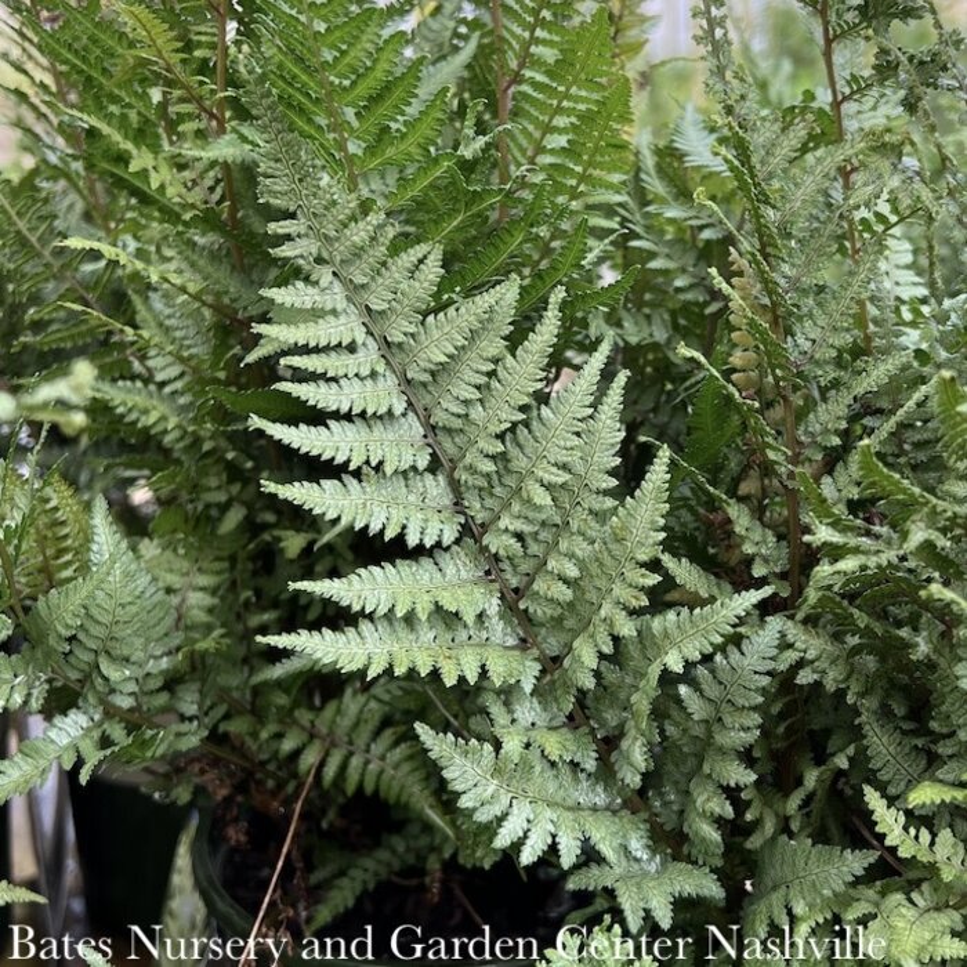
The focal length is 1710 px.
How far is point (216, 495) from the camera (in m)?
0.677
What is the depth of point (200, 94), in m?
0.616
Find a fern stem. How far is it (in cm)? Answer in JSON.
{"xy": [456, 493], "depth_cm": 57.3}
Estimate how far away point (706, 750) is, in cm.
55.9
